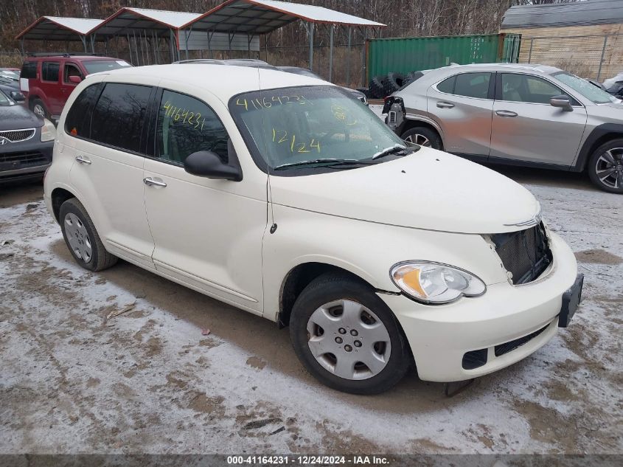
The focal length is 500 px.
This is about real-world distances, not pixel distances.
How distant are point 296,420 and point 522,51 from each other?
21.8 meters

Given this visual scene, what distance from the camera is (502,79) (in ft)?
24.4

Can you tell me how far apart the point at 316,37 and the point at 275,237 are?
34076 millimetres

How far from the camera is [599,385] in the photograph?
2.99m

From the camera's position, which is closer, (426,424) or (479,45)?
(426,424)

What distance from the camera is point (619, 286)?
4.19 meters

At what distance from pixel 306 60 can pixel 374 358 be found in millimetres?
29559

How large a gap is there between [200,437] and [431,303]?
4.61 feet

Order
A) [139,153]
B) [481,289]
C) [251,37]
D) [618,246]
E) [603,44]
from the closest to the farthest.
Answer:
[481,289] < [139,153] < [618,246] < [603,44] < [251,37]

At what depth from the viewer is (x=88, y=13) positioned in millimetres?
40906

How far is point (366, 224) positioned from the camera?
9.06 ft

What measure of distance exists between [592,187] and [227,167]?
6210mm

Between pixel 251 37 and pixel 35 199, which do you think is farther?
pixel 251 37

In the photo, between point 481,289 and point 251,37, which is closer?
point 481,289

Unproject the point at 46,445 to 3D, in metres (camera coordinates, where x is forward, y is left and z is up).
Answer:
(2.62, 1.39, -1.11)

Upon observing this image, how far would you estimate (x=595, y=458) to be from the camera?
2463mm

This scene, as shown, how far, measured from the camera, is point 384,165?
3303 millimetres

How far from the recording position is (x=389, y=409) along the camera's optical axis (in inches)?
112

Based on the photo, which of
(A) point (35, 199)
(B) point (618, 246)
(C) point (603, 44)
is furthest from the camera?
(C) point (603, 44)

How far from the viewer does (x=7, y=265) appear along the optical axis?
193 inches

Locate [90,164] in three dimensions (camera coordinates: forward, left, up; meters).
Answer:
(4.21, 1.86, 0.58)

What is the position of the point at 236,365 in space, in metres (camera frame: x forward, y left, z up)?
(3.28, 0.49, -0.87)

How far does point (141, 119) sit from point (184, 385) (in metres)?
2.01
